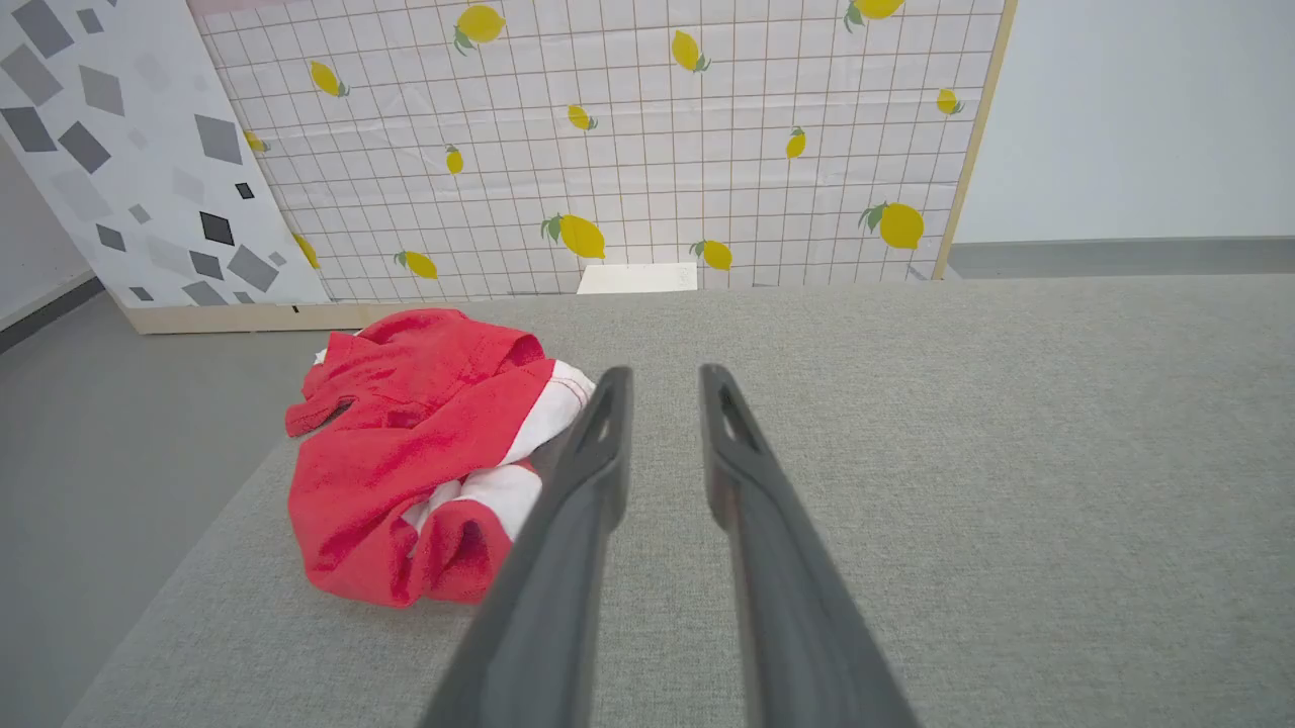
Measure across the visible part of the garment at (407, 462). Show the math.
Physical size ≈ 16.4 cm
Edge pixels: (338, 594), (481, 323)
Size in the image = sqrt((481 - 338)^2 + (594 - 323)^2) = 306 px
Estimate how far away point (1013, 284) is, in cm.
43.7
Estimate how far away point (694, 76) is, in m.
0.793
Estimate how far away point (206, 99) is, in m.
0.843
